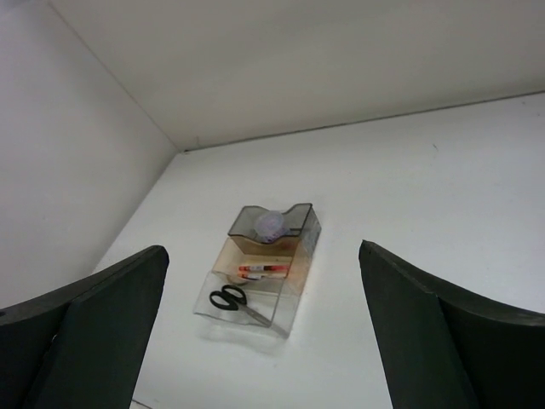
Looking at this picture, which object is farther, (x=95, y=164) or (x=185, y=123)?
(x=185, y=123)

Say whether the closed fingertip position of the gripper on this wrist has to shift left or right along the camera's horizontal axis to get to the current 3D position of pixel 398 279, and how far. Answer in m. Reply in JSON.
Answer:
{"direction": "right", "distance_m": 0.043}

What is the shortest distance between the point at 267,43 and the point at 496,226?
1.948ft

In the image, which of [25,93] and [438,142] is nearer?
[438,142]

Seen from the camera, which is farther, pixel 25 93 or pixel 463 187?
pixel 25 93

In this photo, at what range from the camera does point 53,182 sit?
879mm

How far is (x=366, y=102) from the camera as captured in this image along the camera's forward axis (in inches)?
31.28

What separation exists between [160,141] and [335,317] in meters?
0.901

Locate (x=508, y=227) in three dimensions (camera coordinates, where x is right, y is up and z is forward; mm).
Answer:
(343, -31, 486)

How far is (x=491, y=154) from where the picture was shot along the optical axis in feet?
1.916

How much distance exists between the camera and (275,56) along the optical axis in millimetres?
784

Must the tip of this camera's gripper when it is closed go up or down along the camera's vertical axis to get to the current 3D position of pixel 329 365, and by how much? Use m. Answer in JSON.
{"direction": "down", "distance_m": 0.206}

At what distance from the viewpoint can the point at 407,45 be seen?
2.166 ft

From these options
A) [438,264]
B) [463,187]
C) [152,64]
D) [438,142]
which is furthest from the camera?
[152,64]

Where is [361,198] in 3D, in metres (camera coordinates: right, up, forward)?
(0.169, 0.015, 0.652)

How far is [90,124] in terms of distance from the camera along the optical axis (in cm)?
96.6

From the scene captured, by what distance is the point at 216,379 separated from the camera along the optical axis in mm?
535

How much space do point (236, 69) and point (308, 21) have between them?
0.234 metres

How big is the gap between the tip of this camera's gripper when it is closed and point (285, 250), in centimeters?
47.0

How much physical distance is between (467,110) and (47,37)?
41.21 inches

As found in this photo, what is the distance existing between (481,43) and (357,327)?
55.7 centimetres

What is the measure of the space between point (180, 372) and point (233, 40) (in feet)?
2.340

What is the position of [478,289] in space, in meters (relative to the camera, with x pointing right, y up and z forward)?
(0.276, -0.111, 0.450)

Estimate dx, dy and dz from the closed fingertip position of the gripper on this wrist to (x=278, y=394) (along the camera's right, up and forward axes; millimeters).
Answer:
(12, -249, 327)

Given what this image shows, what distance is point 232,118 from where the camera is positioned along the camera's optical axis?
994mm

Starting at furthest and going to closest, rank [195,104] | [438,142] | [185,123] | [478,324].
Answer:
[185,123], [195,104], [438,142], [478,324]

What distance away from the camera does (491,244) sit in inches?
18.96
